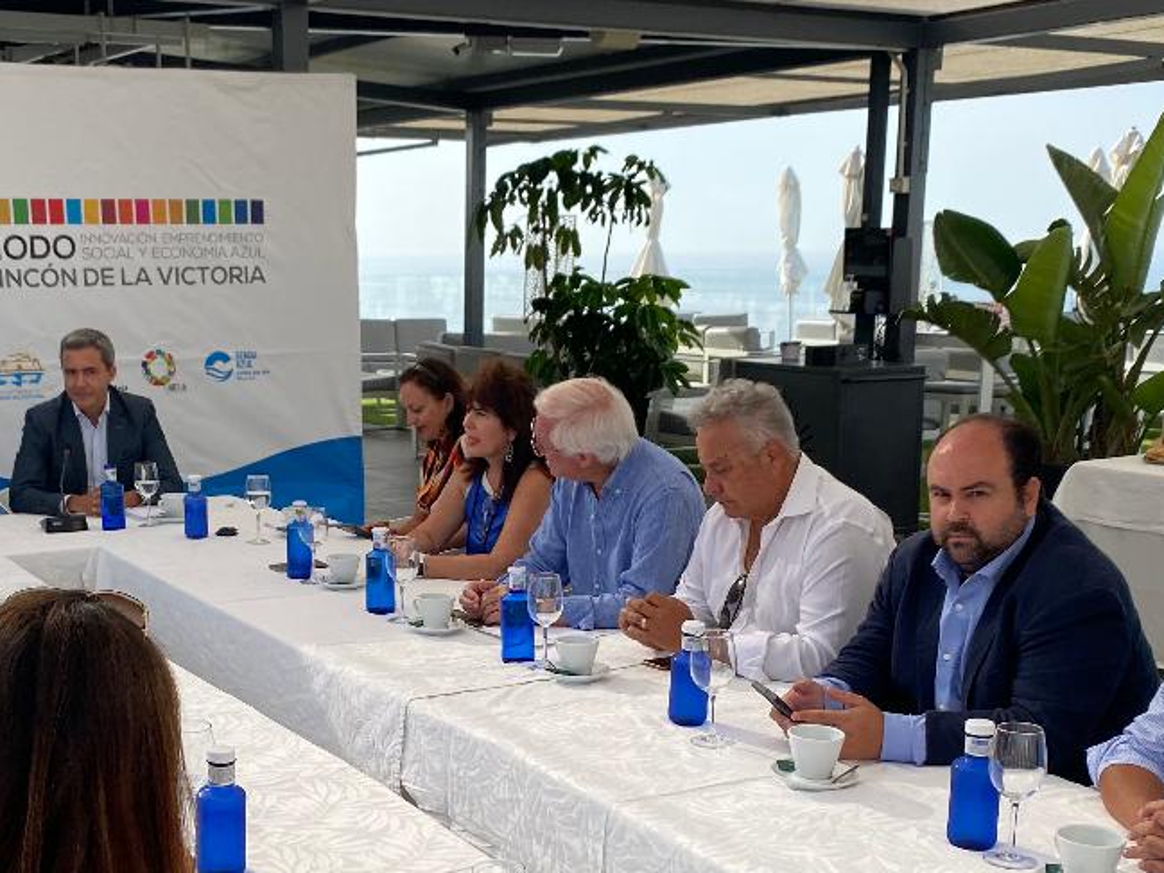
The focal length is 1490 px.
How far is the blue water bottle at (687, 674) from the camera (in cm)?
275.2
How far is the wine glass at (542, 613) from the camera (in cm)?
314.1
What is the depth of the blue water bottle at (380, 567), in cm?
371.1
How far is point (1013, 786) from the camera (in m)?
2.098
